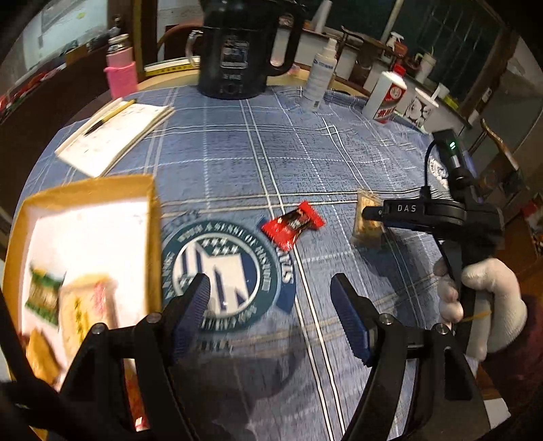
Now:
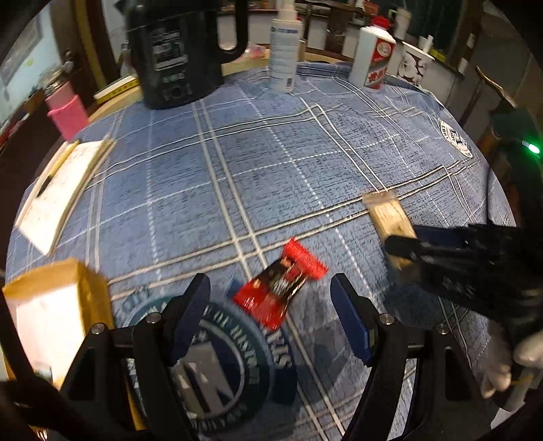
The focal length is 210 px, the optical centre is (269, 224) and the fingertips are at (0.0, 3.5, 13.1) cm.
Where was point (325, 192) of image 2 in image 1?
[328, 182]
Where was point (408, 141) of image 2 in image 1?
[395, 165]
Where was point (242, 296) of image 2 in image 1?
[267, 227]
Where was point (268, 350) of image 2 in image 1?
[279, 267]
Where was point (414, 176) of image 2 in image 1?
[395, 190]
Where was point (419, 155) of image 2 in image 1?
[402, 177]
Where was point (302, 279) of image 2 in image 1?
[308, 223]
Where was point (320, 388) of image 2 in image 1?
[311, 306]
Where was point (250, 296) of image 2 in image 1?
[273, 227]
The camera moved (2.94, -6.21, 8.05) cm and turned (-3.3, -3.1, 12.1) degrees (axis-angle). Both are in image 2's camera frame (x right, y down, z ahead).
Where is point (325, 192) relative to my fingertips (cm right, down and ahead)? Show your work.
Match in image 1: (328, 182)
Lens distortion: too large to triangulate
Depth by eye ≈ 19.7 cm
Right of the camera ≈ 5.4 cm
Down from the camera ≈ -3.1 cm
Offset = (right, down, depth) - fingertips = (5.4, -3.1, 19.7) - (0.0, 3.5, 13.1) = (5.4, -6.6, 6.6) cm
Between the fingers? no
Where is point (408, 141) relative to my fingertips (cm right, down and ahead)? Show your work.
Match in image 1: (395, 165)
Lens distortion: too large to triangulate
Depth by eye ≈ 23.1 cm
Right of the camera ≈ 19.5 cm
Down from the camera ≈ -11.7 cm
Offset = (right, down, depth) - fingertips = (19.5, -11.7, 23.1) - (0.0, 3.5, 13.1) = (19.5, -15.2, 10.0) cm
Between the fingers? no
